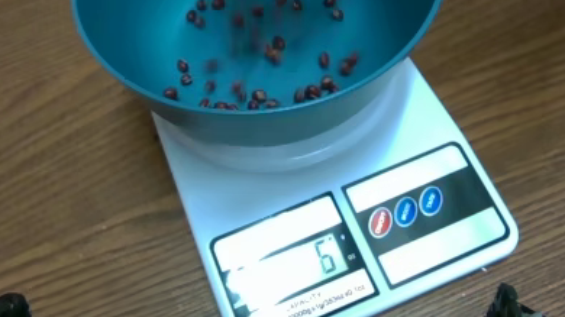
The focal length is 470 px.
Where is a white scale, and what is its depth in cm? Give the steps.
Position in the image: (345, 219)
Endpoints: (198, 244), (466, 143)
Size in the image = √((466 - 198)² + (244 - 143)²) = 286 px
Real size ≈ 14.9 cm
Distance = focal length · real size / size in the image = 470 · 14.9 / 286 = 24.5 cm
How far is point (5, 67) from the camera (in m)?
0.327
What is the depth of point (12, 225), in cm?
27.1
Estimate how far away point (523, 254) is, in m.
0.240
